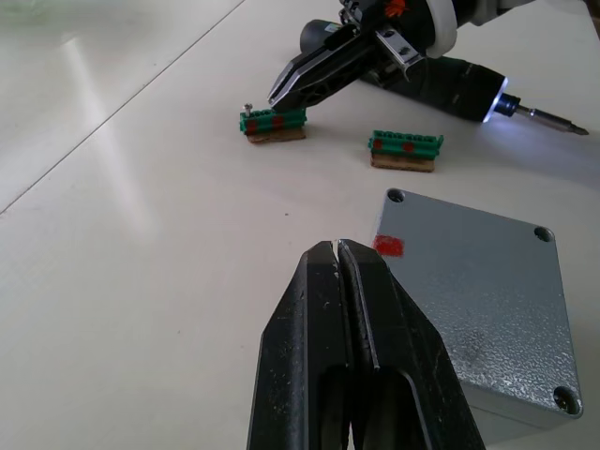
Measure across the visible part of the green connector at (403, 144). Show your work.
Real size ~ 4.8 cm
Edge pixels: (368, 141), (438, 148)
Size in the image = sqrt((438 - 368)**2 + (148 - 141)**2) = 70 px
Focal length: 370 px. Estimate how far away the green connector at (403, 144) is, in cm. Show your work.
Depth = focal length * real size / size in the image = 370 * 4.8 / 70 = 25.4 cm
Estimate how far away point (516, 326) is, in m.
0.127
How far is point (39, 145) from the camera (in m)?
0.261
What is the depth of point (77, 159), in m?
0.252
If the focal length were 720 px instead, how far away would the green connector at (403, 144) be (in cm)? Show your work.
Depth = focal length * real size / size in the image = 720 * 4.8 / 70 = 49.4 cm
